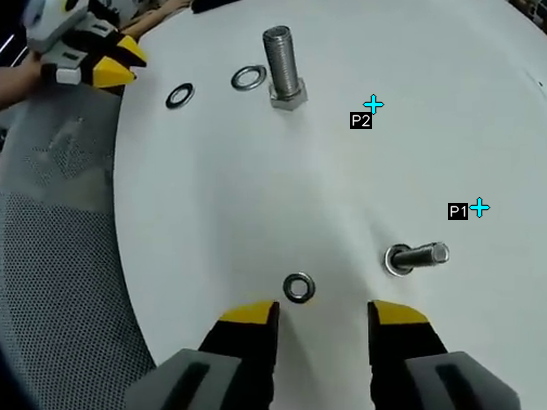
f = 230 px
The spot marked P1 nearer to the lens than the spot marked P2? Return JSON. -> {"estimate": true}
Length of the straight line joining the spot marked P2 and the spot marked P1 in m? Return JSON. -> {"estimate_m": 0.121}
